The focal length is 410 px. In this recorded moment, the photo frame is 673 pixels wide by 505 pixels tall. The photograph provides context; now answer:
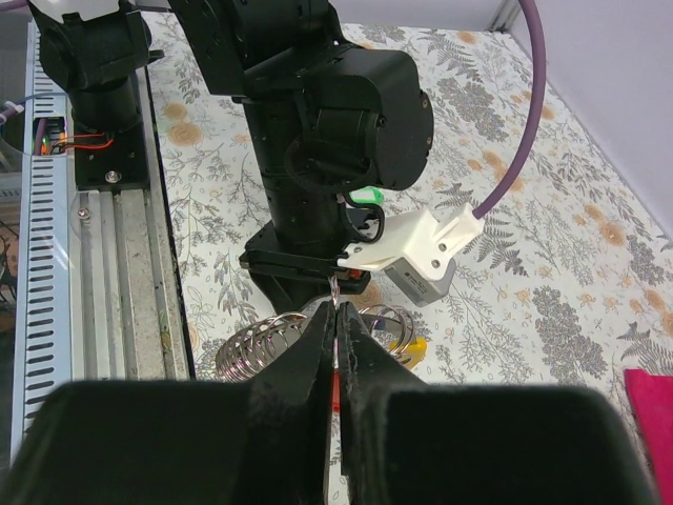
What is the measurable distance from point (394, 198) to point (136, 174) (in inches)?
11.90

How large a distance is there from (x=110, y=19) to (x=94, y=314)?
0.26 m

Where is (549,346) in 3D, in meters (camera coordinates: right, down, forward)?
(0.240, 0.103, 0.469)

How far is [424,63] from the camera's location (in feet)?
2.32

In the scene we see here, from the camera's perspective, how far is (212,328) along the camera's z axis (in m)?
0.39

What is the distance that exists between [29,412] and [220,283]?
18.1cm

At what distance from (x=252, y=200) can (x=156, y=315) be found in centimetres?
16.6

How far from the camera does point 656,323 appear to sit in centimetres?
53.0

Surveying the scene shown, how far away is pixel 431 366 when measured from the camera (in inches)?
16.56

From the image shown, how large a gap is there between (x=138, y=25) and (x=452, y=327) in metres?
0.43

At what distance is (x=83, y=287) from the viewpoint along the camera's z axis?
37.5 centimetres

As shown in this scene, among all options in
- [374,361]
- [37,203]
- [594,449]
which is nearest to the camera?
[594,449]

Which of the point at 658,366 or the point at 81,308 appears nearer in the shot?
the point at 81,308

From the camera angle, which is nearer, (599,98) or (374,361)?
(374,361)

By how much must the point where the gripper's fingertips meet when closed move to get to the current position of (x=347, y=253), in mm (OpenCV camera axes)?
(6, -22, 143)

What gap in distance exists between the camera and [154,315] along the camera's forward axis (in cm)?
37.9

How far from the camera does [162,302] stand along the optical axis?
38.6 centimetres

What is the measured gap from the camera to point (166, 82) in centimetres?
53.2

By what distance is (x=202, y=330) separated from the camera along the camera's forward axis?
0.38m

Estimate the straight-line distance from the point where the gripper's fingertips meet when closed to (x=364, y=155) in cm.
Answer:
9.4

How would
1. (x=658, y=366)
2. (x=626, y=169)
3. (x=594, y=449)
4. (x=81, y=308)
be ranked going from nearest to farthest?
1. (x=594, y=449)
2. (x=81, y=308)
3. (x=658, y=366)
4. (x=626, y=169)

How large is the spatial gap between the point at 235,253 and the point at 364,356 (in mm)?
360

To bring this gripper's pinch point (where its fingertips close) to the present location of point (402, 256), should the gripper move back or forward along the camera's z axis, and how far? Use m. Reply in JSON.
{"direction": "forward", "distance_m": 0.120}

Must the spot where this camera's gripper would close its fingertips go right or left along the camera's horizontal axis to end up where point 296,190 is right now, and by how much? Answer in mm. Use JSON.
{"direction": "left", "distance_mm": 28}

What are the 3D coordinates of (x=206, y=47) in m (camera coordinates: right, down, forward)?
(-0.071, -0.112, 0.217)

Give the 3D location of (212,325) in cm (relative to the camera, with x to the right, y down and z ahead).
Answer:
(-12.0, 6.5, 38.8)

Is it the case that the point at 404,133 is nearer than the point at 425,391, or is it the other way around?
the point at 425,391
